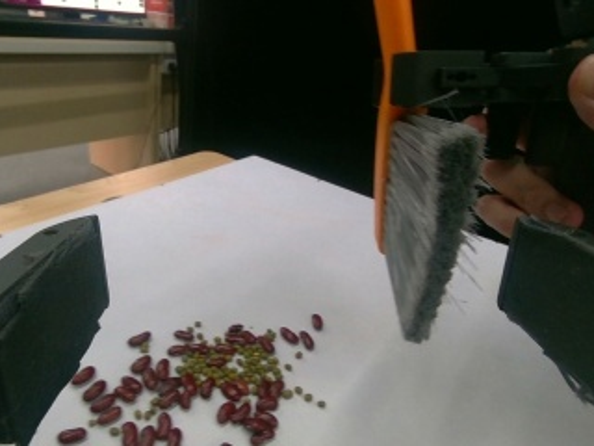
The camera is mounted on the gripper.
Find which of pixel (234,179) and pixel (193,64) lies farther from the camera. pixel (193,64)
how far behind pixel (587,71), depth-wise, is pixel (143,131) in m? 1.605 m
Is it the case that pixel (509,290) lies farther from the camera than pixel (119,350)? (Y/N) N
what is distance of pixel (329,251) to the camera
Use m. 0.431 m
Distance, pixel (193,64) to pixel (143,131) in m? 0.526 m
